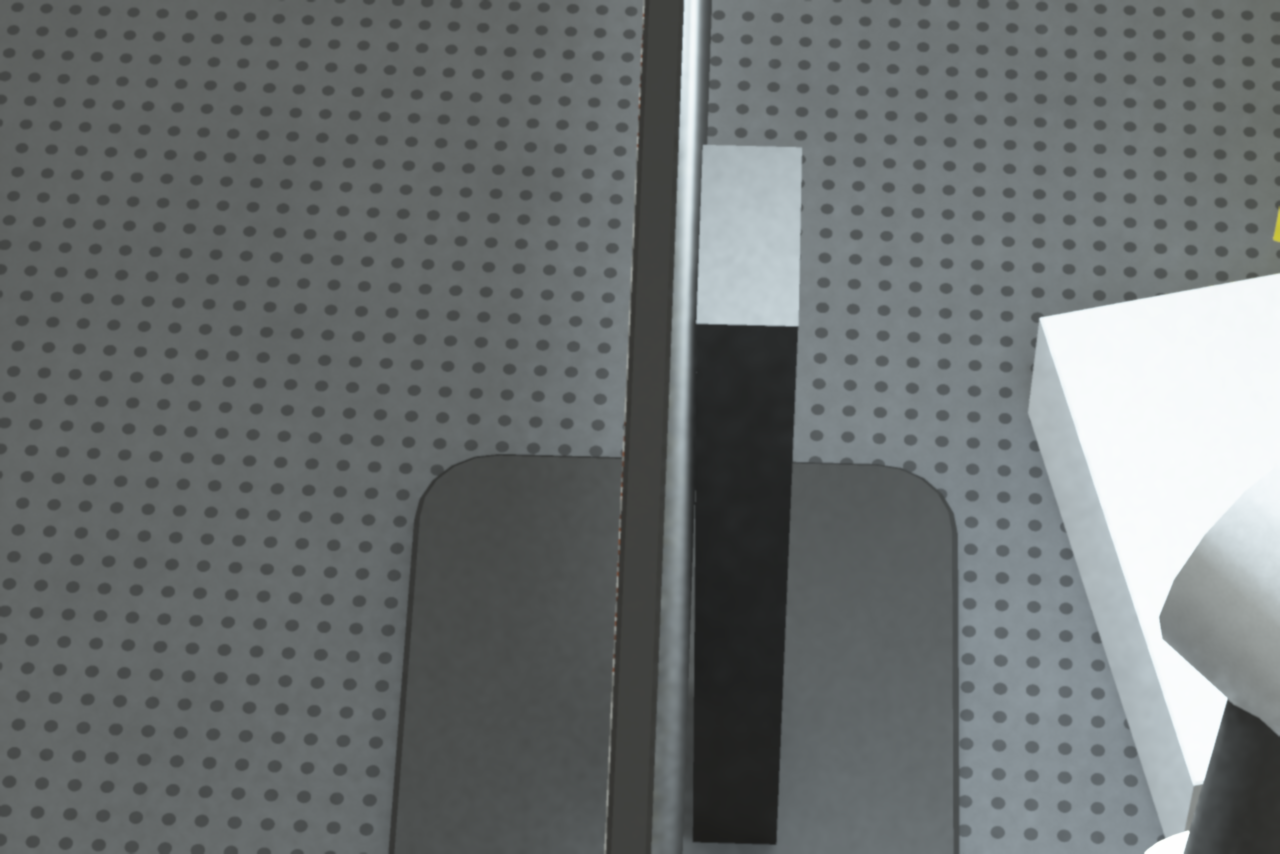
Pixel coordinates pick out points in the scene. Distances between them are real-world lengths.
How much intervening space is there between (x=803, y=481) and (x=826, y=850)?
13.1 cm

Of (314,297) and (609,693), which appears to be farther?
(314,297)

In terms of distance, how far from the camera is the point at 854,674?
1.32 metres

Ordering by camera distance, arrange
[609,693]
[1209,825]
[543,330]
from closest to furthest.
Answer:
[1209,825] → [609,693] → [543,330]

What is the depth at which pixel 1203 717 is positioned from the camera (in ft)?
4.13

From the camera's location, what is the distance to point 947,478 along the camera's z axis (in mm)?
1371

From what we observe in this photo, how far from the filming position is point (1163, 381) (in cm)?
132.5

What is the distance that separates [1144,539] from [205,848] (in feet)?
0.97

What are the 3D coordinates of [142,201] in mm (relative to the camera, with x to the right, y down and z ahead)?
(-165, -75, 1433)

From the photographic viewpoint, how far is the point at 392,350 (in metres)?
1.40

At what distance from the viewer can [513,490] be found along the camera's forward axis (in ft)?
4.45

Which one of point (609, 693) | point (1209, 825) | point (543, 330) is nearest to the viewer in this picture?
point (1209, 825)

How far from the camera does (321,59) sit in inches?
57.71

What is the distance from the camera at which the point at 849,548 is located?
4.413ft

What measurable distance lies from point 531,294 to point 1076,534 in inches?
7.83

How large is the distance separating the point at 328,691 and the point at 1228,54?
1.262 feet

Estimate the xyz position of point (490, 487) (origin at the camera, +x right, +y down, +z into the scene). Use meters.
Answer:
(-0.047, 0.019, 1.358)

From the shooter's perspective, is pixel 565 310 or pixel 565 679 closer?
pixel 565 679

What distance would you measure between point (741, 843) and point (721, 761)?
5.0 centimetres

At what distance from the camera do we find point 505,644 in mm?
1327

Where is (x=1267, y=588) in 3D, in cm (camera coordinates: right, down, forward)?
(13.5, 3.5, 93.1)

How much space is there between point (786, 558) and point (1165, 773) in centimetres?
18.7
